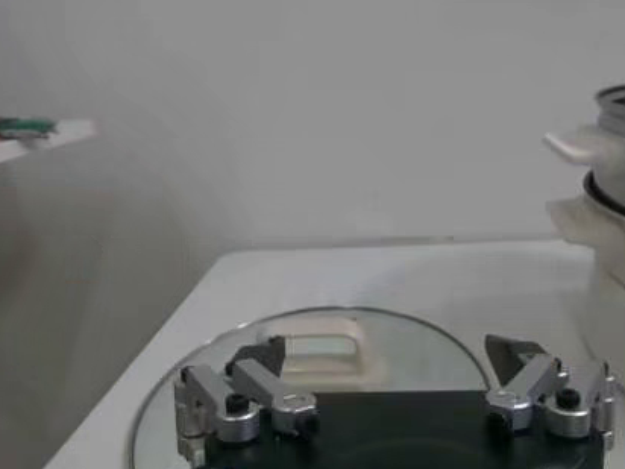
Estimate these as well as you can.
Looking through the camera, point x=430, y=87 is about 0.62 meters away.
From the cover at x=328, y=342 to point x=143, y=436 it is 0.16 meters.
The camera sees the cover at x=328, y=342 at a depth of 0.38 meters.
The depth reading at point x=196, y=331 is 0.53 meters.
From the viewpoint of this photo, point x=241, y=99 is 0.67 meters away.
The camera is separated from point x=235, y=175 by 0.71 meters.
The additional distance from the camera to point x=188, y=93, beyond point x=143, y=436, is 0.29 meters.
